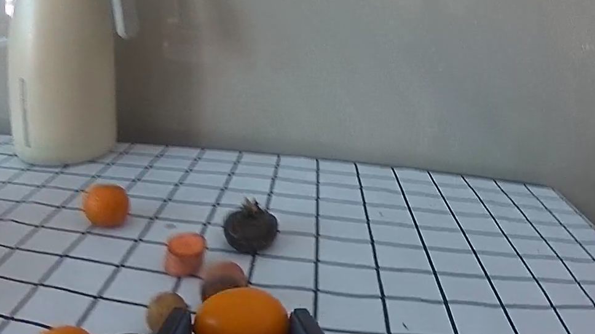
Prompt: If this image were rotated 180 degrees, on which side of the orange fruit at 239,326 would the small orange at 106,204 be, left or right?
1. left 2. right
Response: 2.

Prompt: If the orange fruit at 239,326 stays put and the small orange at 106,204 is nudged so they touch, which way is the small orange at 106,204 nudged, right or left, as the camera sees it?
1. left 2. right
Response: 2.

Prompt: Which of the small orange at 106,204 or the orange fruit at 239,326 could a straight wire from the camera reach using the shorter length?
1. the orange fruit 2. the small orange
Response: 1.

Prompt: Would the dark round fruit at 249,229 need a longer hook than the orange fruit at 239,326 to pull it in to the camera?
1. yes 2. no
Response: 1.

